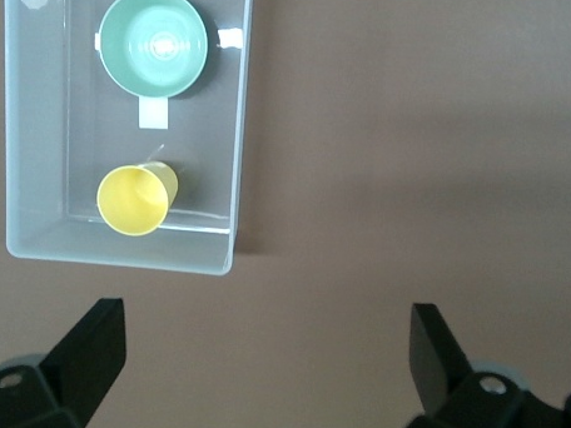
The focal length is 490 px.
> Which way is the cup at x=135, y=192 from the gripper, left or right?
left
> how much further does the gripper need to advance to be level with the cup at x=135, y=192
about 0.399 m
